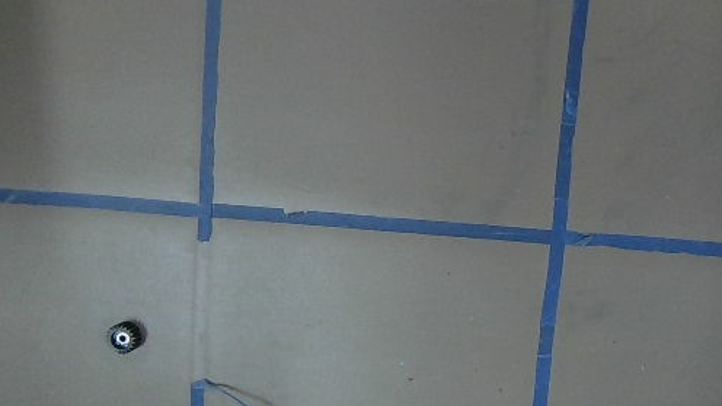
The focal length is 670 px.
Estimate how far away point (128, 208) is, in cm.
47.0
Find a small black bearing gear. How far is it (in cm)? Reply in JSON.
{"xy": [125, 336], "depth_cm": 47.7}
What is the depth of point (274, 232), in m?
0.470
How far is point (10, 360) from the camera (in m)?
0.490
